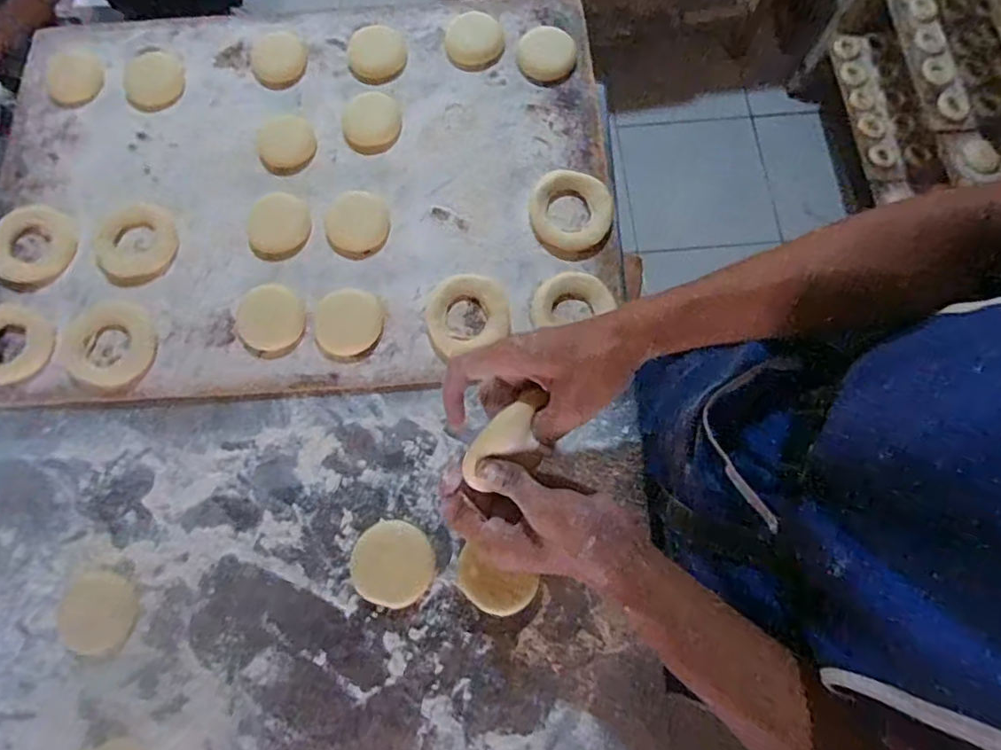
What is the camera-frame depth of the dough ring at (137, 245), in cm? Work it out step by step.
Edge pixels: (94, 245), (179, 245)
True size across the line of sight ≈ 8.1 cm
Size in pixels = 179 − 94 = 85 px
Focal length ≈ 560 px
Depth = focal length × true size / size in pixels = 560 × 8.1 / 85 = 53.4 cm
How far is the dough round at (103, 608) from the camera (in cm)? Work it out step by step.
Edge pixels: (98, 569), (98, 658)
True size across the line of sight ≈ 7.1 cm
Size in pixels = 658 − 569 = 89 px
Depth = focal length × true size / size in pixels = 560 × 7.1 / 89 = 44.7 cm
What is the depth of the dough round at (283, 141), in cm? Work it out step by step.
Edge pixels: (256, 145), (317, 145)
True size across the line of sight ≈ 6.1 cm
Size in pixels = 317 − 256 = 61 px
Depth = focal length × true size / size in pixels = 560 × 6.1 / 61 = 56.0 cm
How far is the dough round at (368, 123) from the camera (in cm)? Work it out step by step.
Edge pixels: (371, 91), (371, 154)
True size across the line of sight ≈ 6.4 cm
Size in pixels = 154 − 91 = 63 px
Depth = focal length × true size / size in pixels = 560 × 6.4 / 63 = 56.9 cm
